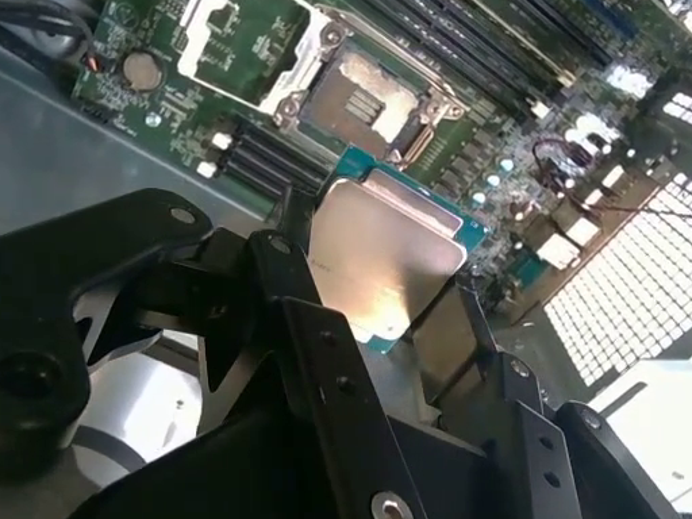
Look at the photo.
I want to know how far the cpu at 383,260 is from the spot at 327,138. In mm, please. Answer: Straight line: 193 mm.
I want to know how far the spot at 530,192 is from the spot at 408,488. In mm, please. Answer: Straight line: 306 mm.
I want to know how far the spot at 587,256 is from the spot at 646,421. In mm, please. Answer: Straight line: 109 mm.
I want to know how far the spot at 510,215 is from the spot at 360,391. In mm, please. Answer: Straight line: 296 mm.
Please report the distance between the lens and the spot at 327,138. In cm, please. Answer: Looks like 32.4 cm.
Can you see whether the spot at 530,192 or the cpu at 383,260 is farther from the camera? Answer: the spot at 530,192
